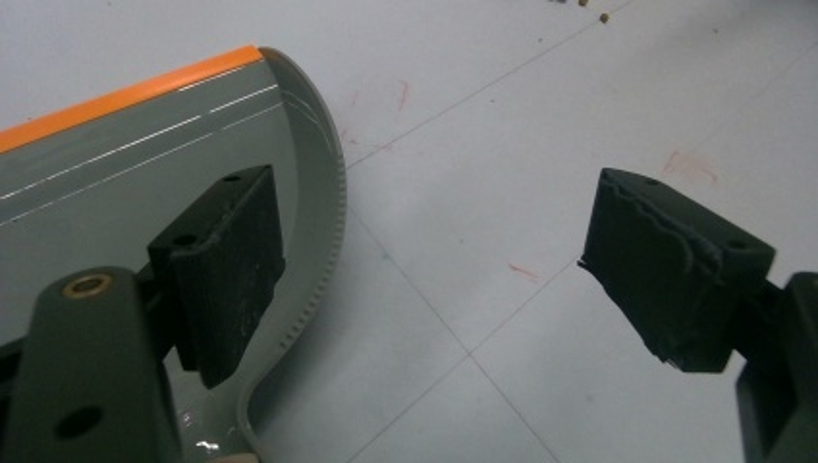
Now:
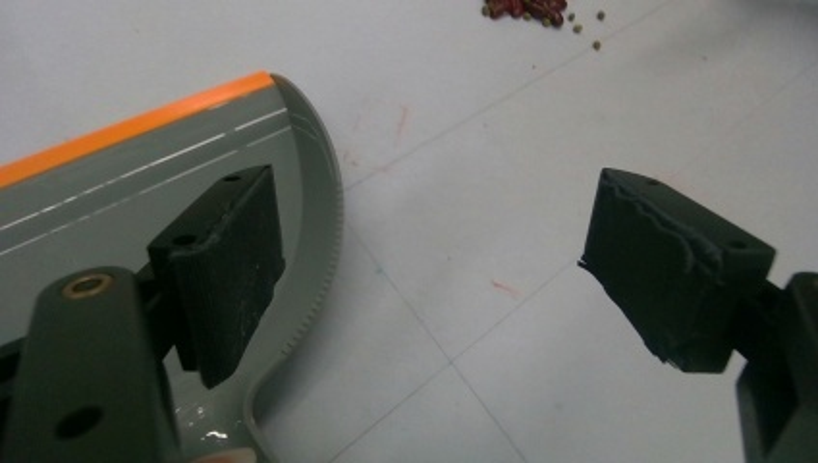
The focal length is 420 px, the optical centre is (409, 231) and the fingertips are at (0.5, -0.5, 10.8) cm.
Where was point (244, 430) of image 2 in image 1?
[239, 437]
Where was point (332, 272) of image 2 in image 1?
[334, 261]
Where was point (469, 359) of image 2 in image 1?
[489, 350]
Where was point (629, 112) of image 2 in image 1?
[642, 86]
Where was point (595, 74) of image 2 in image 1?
[603, 46]
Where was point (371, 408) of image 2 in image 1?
[383, 408]
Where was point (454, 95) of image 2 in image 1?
[458, 69]
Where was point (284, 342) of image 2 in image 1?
[283, 335]
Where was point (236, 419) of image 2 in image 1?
[229, 425]
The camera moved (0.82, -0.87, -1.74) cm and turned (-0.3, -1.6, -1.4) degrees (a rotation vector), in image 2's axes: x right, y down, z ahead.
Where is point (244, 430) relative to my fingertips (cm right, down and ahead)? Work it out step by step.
In image 1: (239, 437)
Lens distortion: small
Without the rotation = (239, 437) rotated by (0.3, 1.6, 1.4) degrees = (248, 428)
Disparity in x = 248 - 244 = 4 px, too small to triangulate
Depth ~ 14.5 cm
Right of the camera = (x - centre x) * depth / focal length = (244 - 409) * 14.5 / 420 = -5.7 cm
Down from the camera = (y - centre y) * depth / focal length = (430 - 231) * 14.5 / 420 = 6.9 cm
From the fingertips = (right, down, depth) - fingertips = (-5.7, 6.9, 14.5) - (0.5, -0.5, 10.8) = (-6.2, 7.4, 3.7) cm
Between the fingers? no
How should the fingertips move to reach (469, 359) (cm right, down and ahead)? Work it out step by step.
In image 1: (489, 350)
Lens distortion: small
Without the rotation = (489, 350) rotated by (0.3, 1.6, 1.4) degrees = (498, 350)
Disparity in x = 498 - 469 = 29 px
Pixels from centre = 498 - 409 = 89 px
Depth = (focal length * move right - pixels from centre * move ahead) / disparity = (420 * 0.82 - 89 * (-1.74)) / 29 = (344.4 - (-154.86)) / 29 = 499.26 / 29 = 17.2 cm
Right of the camera = (x - centre x) * depth / focal length = (469 - 409) * 17.2 / 420 = 2.5 cm
Down from the camera = (y - centre y) * depth / focal length = (359 - 231) * 17.2 / 420 = 5.2 cm
From the fingertips = (right, down, depth) - fingertips = (2.5, 5.2, 17.2) - (0.5, -0.5, 10.8) = (2.0, 5.7, 6.4) cm
Between the fingers? no
